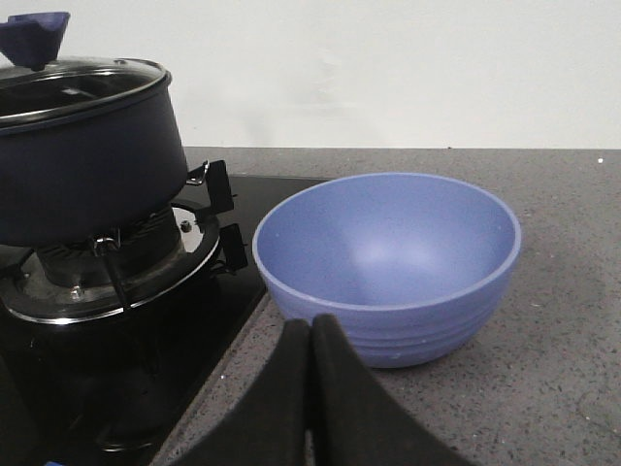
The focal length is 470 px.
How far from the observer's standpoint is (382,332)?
0.219 metres

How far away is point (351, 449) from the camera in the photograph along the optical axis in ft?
0.209

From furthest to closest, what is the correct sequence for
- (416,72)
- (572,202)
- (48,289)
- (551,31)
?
(416,72), (551,31), (572,202), (48,289)

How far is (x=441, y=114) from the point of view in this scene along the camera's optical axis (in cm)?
53.0

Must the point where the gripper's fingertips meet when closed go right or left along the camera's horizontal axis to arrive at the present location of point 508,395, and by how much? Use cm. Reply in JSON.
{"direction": "right", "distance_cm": 10.0}

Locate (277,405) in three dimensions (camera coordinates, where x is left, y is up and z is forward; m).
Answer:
(0.006, -0.029, 0.076)

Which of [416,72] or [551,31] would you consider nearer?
[551,31]

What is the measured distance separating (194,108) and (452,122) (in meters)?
0.332

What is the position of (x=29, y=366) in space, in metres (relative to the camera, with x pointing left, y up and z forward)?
(0.183, -0.092, 0.309)

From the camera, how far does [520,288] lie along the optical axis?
0.321m

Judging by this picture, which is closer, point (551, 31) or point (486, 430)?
point (486, 430)

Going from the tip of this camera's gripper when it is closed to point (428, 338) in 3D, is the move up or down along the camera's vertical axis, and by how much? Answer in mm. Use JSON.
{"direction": "down", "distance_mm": 22}

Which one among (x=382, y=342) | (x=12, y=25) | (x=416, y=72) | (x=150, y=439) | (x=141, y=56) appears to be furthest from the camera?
(x=141, y=56)

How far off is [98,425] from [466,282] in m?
0.224

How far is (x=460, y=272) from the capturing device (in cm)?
29.6

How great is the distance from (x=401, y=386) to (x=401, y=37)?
37.6 centimetres

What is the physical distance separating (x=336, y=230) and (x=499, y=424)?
161mm

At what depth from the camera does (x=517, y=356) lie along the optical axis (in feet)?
0.885

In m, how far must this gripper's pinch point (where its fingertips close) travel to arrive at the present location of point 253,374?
0.181

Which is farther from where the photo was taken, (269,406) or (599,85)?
(599,85)

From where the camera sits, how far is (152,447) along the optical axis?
0.811 feet

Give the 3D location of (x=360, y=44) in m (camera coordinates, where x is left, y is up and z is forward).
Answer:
(-0.050, 0.195, 0.520)

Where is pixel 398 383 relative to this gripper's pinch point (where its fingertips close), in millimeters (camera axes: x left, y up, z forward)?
(-46, -57, 146)

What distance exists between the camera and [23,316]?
34.3 cm

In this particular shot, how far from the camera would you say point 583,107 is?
480 millimetres

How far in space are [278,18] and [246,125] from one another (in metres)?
0.141

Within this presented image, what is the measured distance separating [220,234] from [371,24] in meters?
0.276
